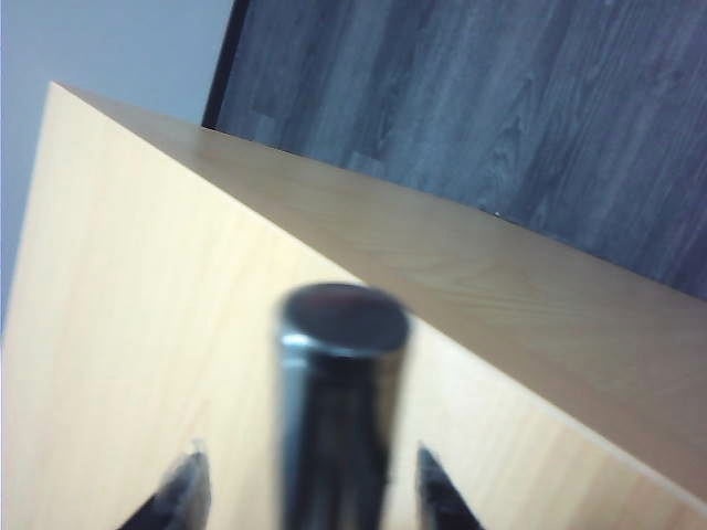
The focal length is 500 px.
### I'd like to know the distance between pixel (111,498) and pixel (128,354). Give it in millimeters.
Around 88 mm.

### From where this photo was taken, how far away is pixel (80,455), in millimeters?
Maybe 344 mm.

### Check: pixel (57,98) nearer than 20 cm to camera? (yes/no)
No

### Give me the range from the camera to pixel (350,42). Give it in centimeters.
That's 136.4 cm.

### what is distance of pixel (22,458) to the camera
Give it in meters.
That's 0.442 m.

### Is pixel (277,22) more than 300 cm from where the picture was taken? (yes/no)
No

